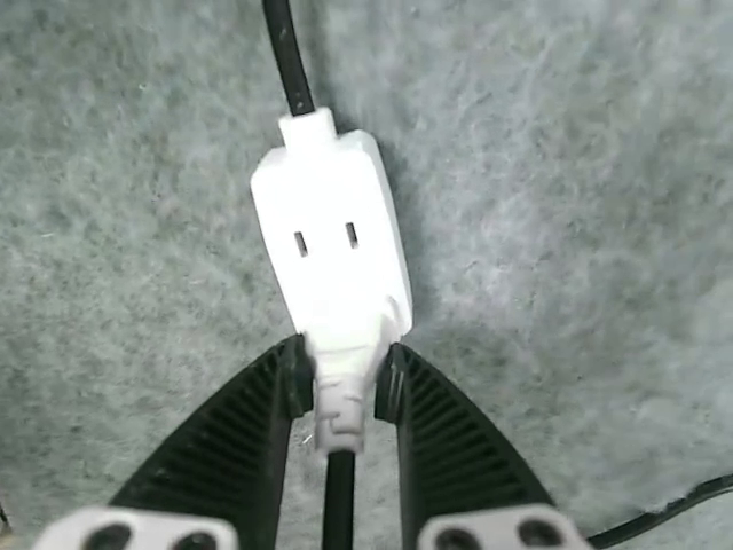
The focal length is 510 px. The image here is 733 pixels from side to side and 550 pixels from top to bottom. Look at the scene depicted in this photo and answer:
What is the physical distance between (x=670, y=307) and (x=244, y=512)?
120 millimetres

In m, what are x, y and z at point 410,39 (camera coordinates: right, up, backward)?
(0.007, 0.052, -0.114)

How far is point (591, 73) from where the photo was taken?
0.377 ft

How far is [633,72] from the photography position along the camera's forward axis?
11.4 cm

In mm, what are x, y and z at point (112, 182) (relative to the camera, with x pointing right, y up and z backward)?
(-68, 24, -134)

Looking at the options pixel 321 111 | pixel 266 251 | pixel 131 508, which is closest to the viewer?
pixel 131 508

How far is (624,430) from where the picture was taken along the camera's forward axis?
0.16 m

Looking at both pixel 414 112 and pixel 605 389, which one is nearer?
pixel 414 112

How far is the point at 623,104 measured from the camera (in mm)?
117

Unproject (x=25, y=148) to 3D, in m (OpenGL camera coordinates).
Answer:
(-0.089, 0.032, -0.131)

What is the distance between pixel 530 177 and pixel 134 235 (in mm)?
105

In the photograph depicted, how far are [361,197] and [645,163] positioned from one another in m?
0.07

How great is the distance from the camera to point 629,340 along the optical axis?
146 mm

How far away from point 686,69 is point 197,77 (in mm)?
110

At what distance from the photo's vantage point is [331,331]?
12.2 centimetres

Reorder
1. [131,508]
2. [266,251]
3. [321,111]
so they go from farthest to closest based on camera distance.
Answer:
[266,251] → [321,111] → [131,508]

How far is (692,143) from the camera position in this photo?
120 millimetres

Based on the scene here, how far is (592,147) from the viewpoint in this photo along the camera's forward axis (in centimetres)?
12.2

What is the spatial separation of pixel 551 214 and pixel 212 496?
99 mm

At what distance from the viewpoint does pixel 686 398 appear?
15.4cm

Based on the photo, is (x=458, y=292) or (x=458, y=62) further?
(x=458, y=292)

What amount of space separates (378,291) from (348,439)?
0.03 m

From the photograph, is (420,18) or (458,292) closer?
(420,18)
